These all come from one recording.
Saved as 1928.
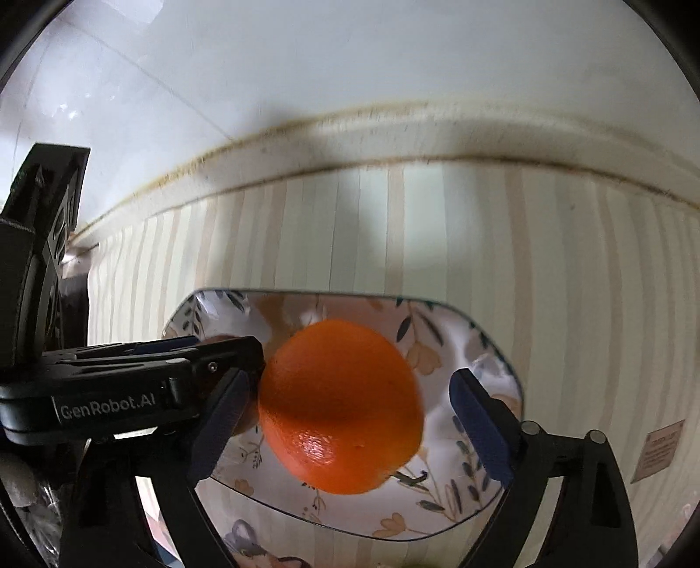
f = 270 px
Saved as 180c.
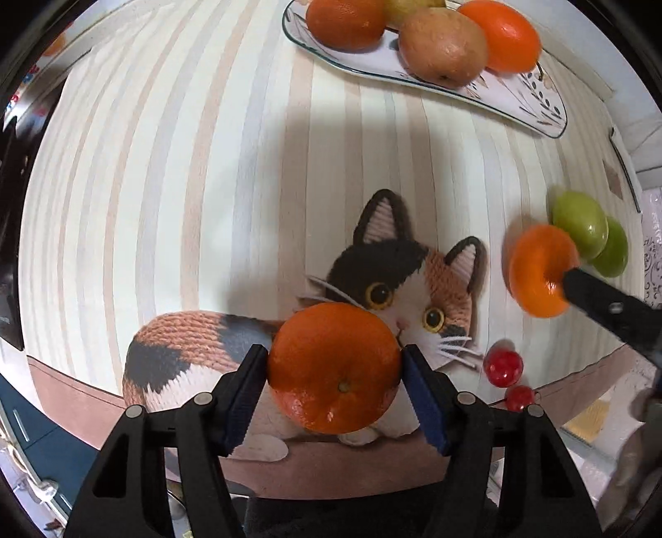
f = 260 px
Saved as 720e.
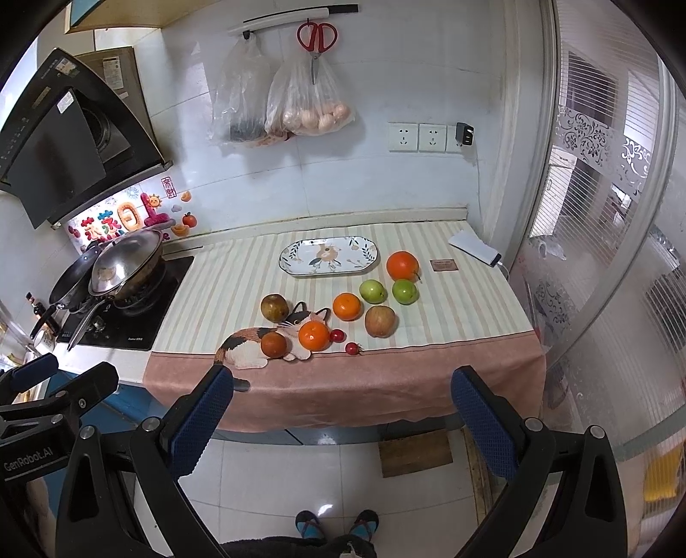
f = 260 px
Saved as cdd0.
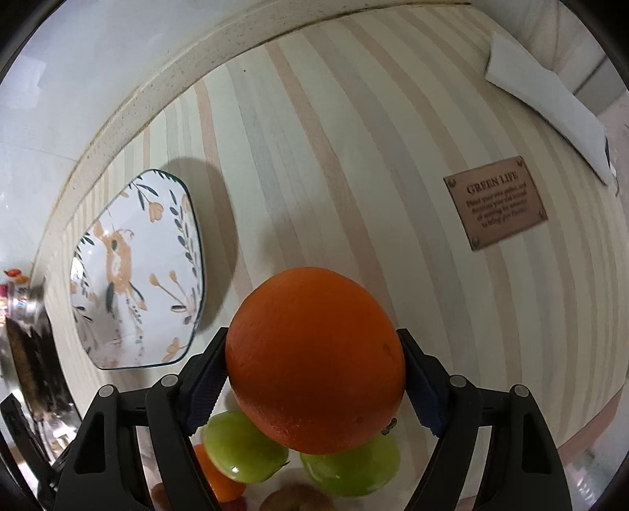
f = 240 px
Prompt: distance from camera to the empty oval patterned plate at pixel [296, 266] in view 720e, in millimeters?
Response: 748

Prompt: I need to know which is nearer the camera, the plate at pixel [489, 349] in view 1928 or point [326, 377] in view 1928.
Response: point [326, 377] in view 1928

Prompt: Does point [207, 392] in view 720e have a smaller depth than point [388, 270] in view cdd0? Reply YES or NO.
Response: YES

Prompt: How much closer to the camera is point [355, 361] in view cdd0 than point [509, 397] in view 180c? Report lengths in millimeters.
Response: 75

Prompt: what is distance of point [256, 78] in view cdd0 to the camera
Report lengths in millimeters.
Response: 164

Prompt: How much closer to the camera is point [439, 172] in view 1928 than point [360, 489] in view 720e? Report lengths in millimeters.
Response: 763

